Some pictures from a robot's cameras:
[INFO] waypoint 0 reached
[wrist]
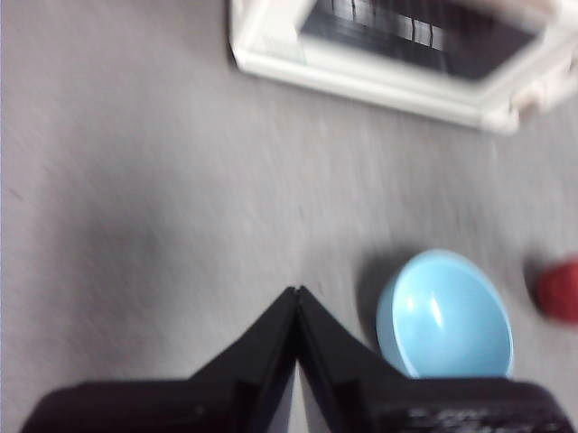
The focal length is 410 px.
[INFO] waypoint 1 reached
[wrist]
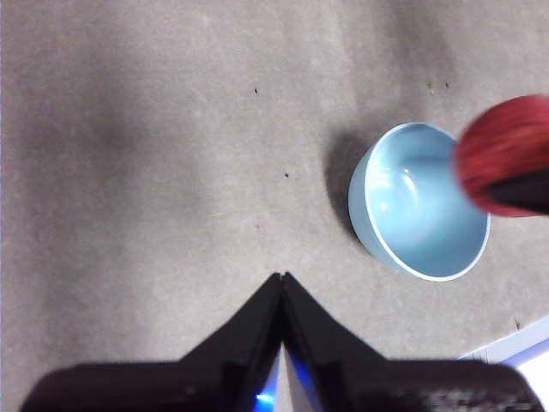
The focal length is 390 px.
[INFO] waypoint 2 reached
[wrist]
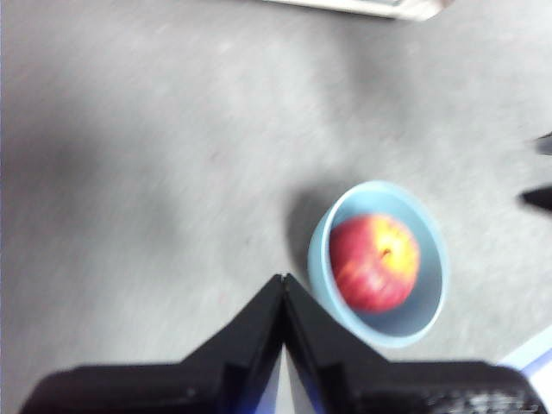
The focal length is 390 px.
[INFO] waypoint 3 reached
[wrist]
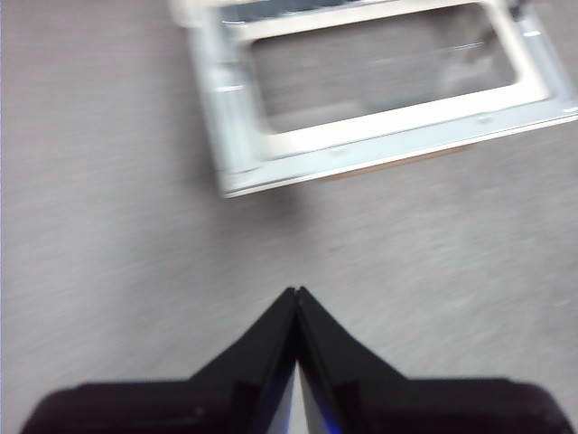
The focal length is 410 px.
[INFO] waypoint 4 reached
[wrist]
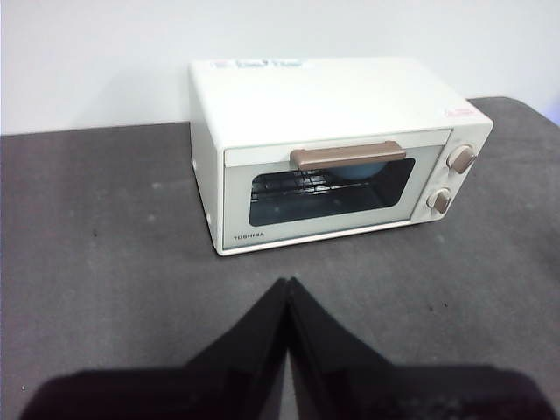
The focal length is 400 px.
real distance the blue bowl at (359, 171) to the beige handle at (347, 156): 91 mm
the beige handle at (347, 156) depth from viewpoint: 441 mm
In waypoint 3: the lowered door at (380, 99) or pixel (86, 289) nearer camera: Pixel (86, 289)
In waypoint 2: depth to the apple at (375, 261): 284 mm
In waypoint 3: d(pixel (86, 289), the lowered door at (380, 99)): 292 mm
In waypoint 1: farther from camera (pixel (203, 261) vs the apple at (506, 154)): Pixel (203, 261)
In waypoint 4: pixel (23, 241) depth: 534 mm
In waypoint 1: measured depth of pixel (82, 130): 259 mm
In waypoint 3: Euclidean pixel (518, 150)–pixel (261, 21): 255 mm
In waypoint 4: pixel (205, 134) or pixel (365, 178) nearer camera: Pixel (205, 134)
